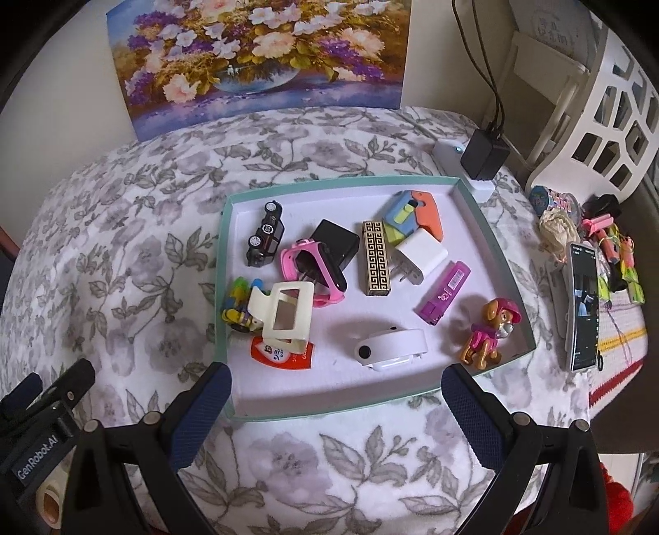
Taking depth into account, pixel (202, 182) and pixel (302, 79) are 28cm apart.
Of the two, pixel (302, 79) and pixel (194, 194), the farther is pixel (302, 79).
From where the picture was taken, pixel (270, 304) is about 19cm away.
Along the camera's viewing axis, pixel (500, 268) is 24cm out.
